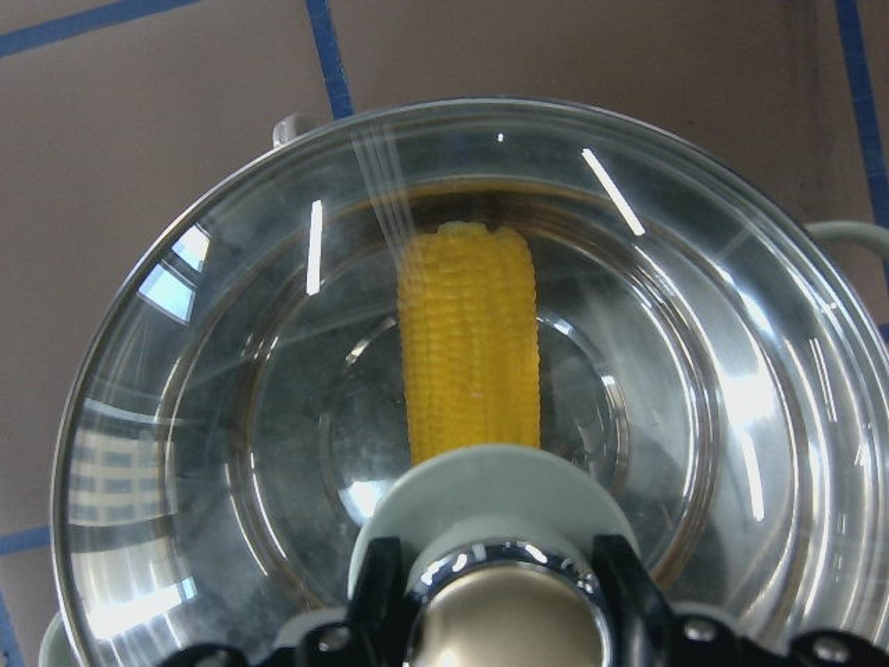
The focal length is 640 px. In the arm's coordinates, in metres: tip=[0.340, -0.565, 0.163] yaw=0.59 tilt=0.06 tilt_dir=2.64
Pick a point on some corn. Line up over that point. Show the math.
Corn: at (467, 309)
Going straight down, the gripper lands at: (496, 570)
Error right in the picture ~ -0.006 m
Error up in the picture ~ 0.064 m
Picture right, in the arm's axes = (cos(yaw), sin(yaw)) = (cos(0.59), sin(0.59)) = (0.831, 0.556)
Picture up, in the arm's axes = (-sin(yaw), cos(yaw)) = (-0.556, 0.831)
Move = error right * picture right + error up * picture up = -0.006 * (0.831, 0.556) + 0.064 * (-0.556, 0.831) = (-0.041, 0.050) m
Target = tip + move = (0.340, -0.565) + (-0.041, 0.050) = (0.299, -0.515) m
Length of the move = sqrt((-0.041)**2 + 0.050**2) = 0.065 m
Lined up before moving (within 0.02 m)? 0.065 >= 0.02, so no
